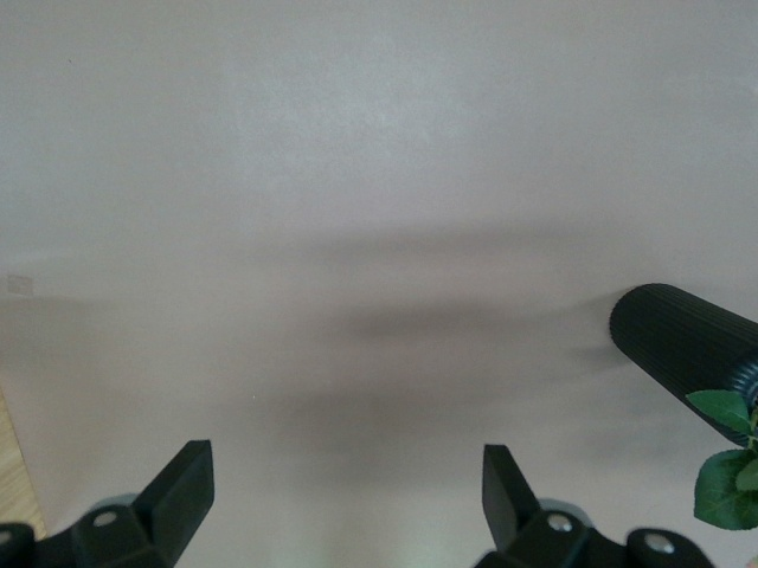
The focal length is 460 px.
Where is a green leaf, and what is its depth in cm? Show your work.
Location: (727, 508)
Edges: (726, 452), (726, 528)
Apparent size = 528 - 452 = 76 px
Actual size: about 4.9 cm
Distance from the camera = focal length * actual size / apparent size = 460 * 4.9 / 76 = 29.7 cm
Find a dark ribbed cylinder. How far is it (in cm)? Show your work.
Location: (691, 343)
Edges: (668, 389), (730, 313)
Apparent size = sqrt((730 - 668)^2 + (389 - 313)^2) = 98 px
Actual size: about 8.7 cm
Distance from the camera = focal length * actual size / apparent size = 460 * 8.7 / 98 = 40.8 cm
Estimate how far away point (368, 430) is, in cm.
57.3
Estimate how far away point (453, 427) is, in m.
0.570
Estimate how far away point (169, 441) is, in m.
0.582
